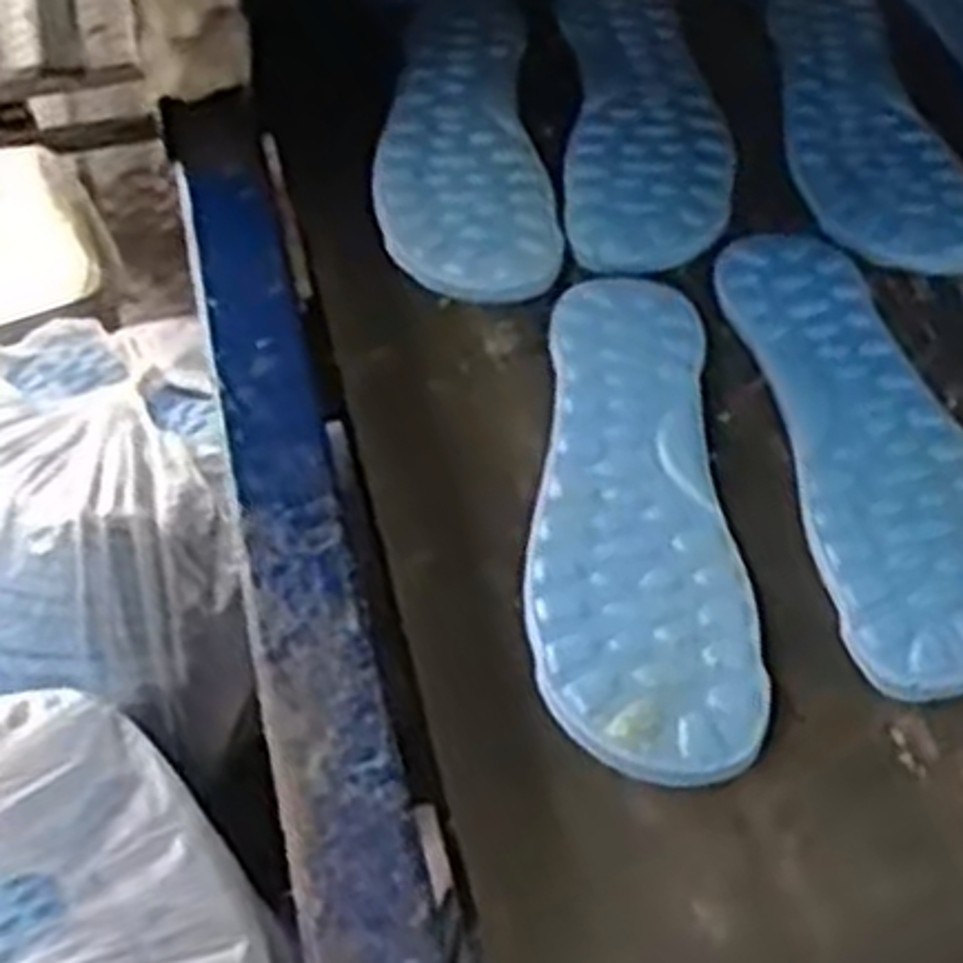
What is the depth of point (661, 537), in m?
0.592
